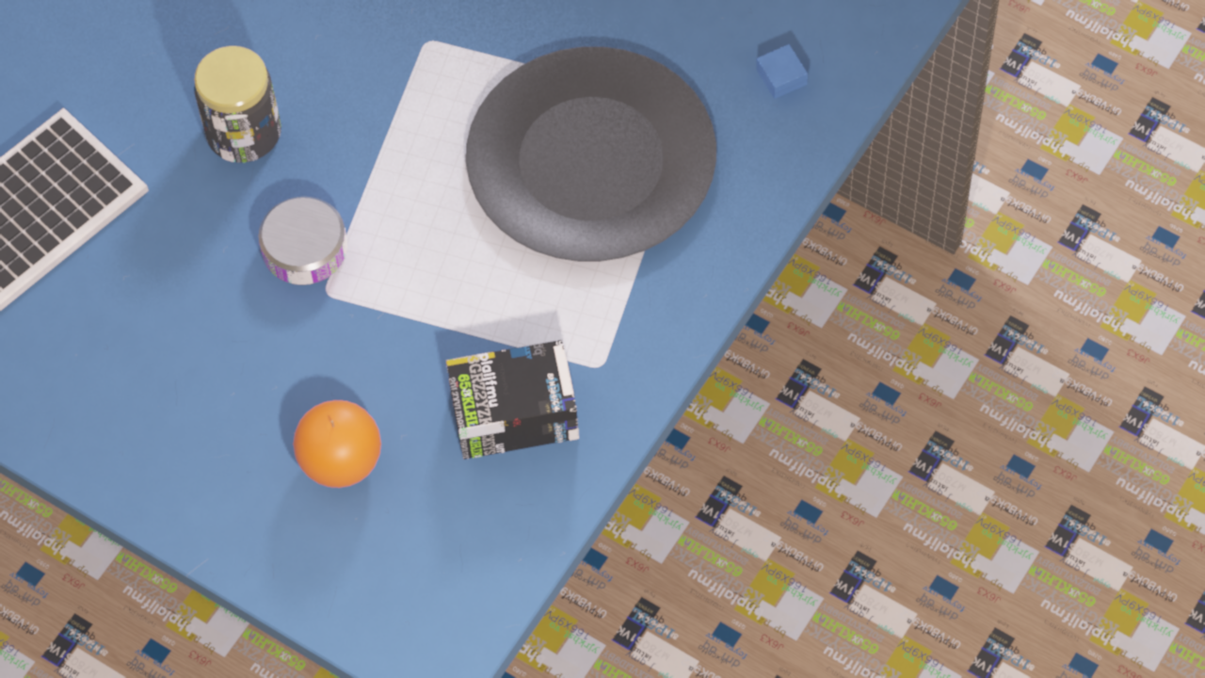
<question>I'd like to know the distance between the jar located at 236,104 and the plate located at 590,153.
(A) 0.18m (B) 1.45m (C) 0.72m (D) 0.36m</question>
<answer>D</answer>
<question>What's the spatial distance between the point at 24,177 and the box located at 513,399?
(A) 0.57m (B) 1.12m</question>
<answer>A</answer>
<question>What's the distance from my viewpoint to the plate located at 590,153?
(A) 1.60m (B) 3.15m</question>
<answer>B</answer>
